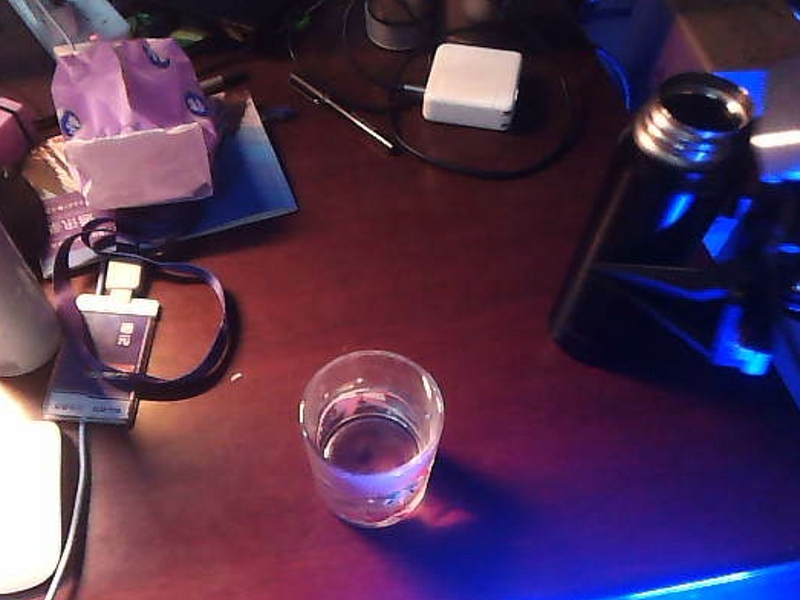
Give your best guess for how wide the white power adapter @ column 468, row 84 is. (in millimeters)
roughly 78mm
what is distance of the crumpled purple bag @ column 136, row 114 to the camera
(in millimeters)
roughly 507mm
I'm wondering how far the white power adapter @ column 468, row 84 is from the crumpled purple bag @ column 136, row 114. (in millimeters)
roughly 286mm
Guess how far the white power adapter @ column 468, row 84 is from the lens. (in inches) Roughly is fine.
roughly 24in
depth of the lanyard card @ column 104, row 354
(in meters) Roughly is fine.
roughly 0.50m
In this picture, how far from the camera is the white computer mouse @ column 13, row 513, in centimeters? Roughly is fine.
roughly 44cm
